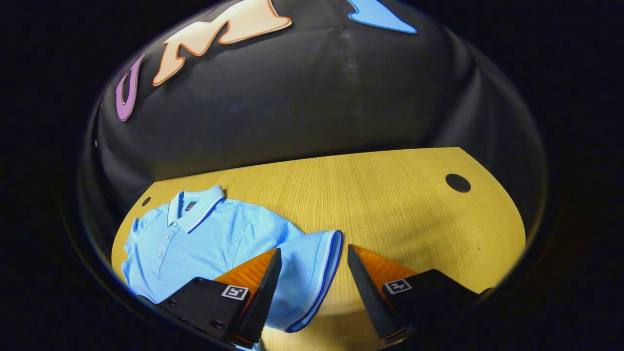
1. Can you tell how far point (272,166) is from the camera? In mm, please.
approximately 344 mm
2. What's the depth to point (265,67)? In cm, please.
approximately 20.3 cm
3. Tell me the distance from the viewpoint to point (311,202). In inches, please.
approximately 8.9 in
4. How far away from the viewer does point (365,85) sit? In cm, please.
approximately 22.9 cm
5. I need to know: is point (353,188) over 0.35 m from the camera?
no
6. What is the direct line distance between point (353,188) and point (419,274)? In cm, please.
approximately 18.3 cm
